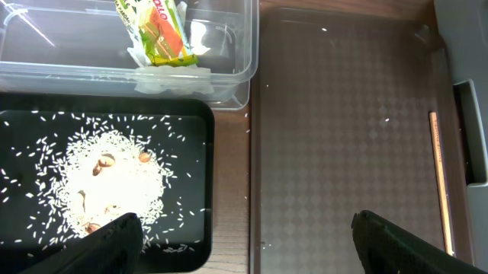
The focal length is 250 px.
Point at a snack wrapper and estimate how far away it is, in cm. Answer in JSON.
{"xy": [149, 16], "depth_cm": 25.1}
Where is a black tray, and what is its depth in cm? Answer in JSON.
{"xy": [27, 128], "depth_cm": 29.2}
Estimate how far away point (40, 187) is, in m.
0.28
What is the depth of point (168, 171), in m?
0.30
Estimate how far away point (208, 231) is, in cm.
29.4
